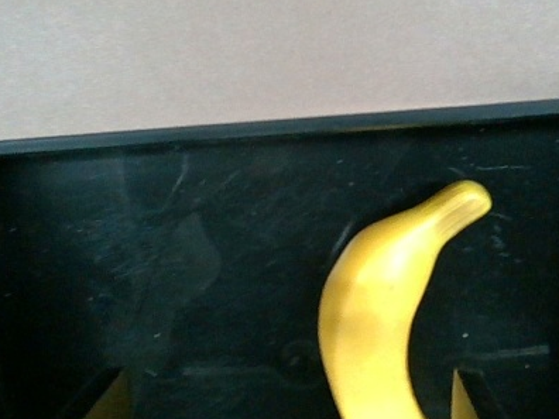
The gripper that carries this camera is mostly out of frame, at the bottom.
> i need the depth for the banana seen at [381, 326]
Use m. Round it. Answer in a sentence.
The banana seen at [381, 326] appears at a camera distance of 0.22 m.
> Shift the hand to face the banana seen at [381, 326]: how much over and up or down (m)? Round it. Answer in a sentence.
Before approaching the banana seen at [381, 326], the arm must first move 0.03 m to the right and 0.00 m up.
